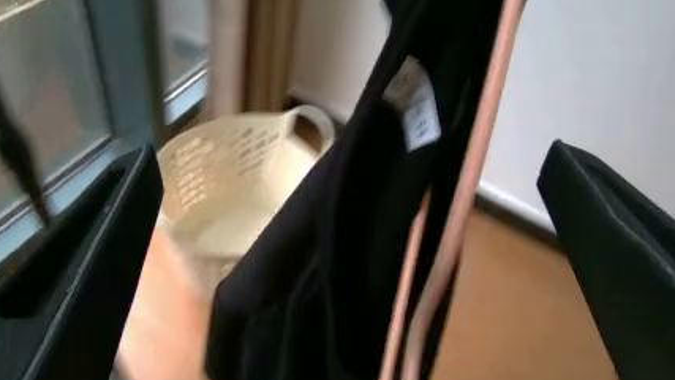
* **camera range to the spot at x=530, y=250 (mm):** 1588
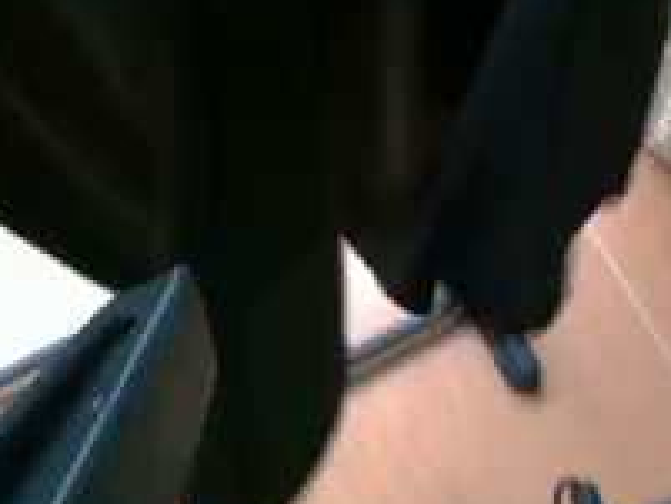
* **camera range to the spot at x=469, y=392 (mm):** 1240
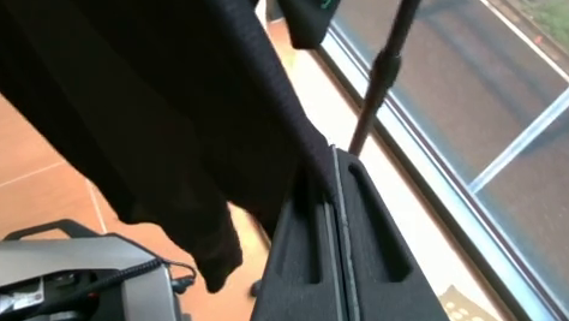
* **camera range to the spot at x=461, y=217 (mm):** 1188
